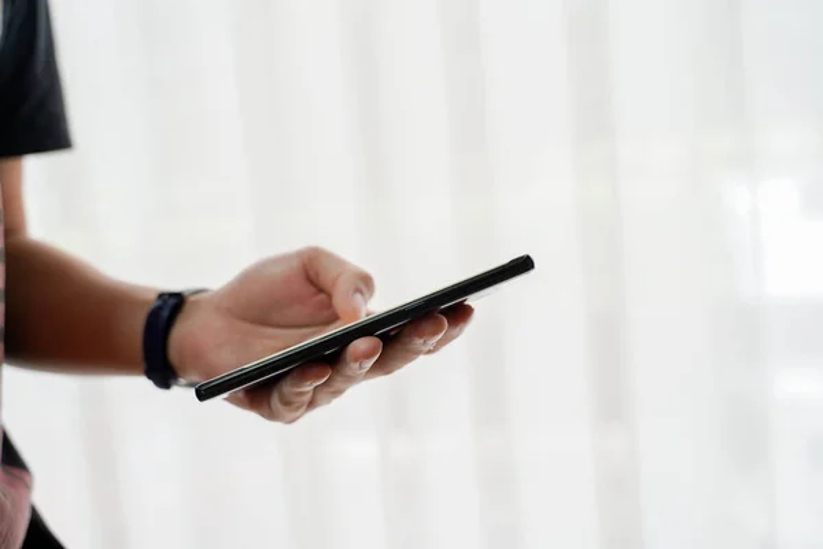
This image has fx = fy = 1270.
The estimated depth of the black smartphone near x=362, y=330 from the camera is 539 mm.
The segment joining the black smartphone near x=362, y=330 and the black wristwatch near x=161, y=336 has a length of 173 mm.
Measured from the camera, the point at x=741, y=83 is 810 mm away.
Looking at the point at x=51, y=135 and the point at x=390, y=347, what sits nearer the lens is the point at x=390, y=347.
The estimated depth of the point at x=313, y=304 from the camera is 696 mm.
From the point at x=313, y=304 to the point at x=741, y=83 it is 318 mm.
